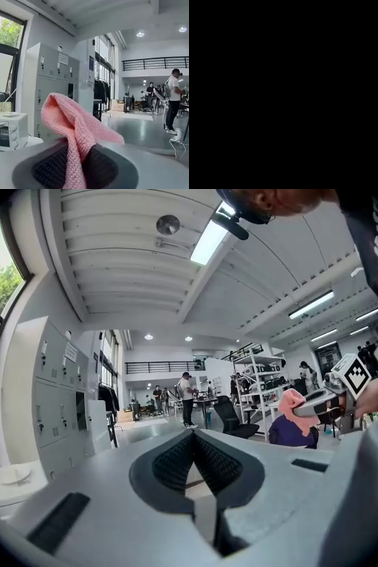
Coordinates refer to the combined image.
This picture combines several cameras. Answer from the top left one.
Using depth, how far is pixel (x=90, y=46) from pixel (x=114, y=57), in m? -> My estimate is 3.473 meters.
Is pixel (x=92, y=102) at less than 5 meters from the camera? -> yes
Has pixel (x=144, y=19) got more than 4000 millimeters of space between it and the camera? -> no
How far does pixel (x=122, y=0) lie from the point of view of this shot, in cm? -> Looks like 139.5 centimeters.
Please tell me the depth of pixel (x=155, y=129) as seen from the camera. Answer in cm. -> Pixel (x=155, y=129) sits about 255.7 centimeters away.
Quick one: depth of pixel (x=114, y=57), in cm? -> The depth is 617.6 centimeters.
